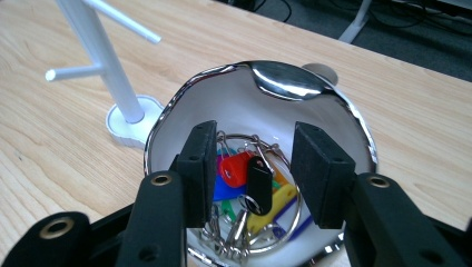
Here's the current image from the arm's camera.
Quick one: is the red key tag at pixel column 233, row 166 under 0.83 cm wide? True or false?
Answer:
False.
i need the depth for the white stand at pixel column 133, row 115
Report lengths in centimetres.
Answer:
Depth: 24.1 cm.
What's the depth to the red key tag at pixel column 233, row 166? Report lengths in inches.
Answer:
It's roughly 6.7 in from the lens.
